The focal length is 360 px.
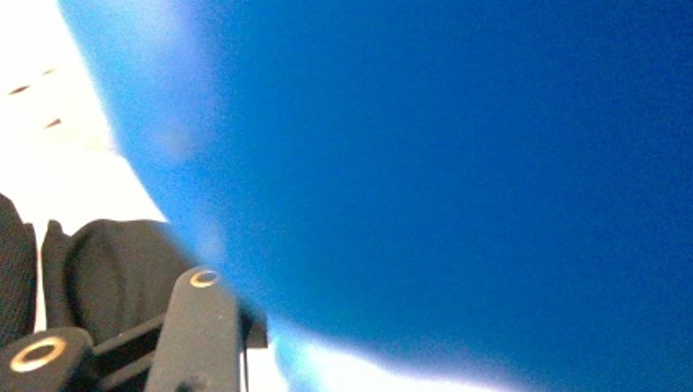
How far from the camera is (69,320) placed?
265 mm

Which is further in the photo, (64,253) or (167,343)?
(64,253)

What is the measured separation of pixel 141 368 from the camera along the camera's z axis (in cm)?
6.3

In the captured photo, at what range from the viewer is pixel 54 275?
281 mm

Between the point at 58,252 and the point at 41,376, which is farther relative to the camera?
the point at 58,252

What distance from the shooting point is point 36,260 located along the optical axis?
0.959 feet

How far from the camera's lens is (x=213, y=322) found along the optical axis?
65mm

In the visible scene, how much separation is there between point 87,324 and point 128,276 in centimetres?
4.5

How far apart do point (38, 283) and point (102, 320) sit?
0.06 metres

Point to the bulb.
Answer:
(458,178)

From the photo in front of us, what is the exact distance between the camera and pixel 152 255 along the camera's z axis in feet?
1.06

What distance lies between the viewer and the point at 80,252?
0.31 metres

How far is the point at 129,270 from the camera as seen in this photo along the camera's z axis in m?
0.31

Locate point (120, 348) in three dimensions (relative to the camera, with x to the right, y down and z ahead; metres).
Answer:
(-0.042, 0.028, 0.065)

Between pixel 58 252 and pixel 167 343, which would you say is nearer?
pixel 167 343

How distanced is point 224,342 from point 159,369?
0.41 inches

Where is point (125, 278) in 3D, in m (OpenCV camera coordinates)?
(-0.189, 0.071, 0.302)

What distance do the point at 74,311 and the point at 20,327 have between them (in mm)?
31
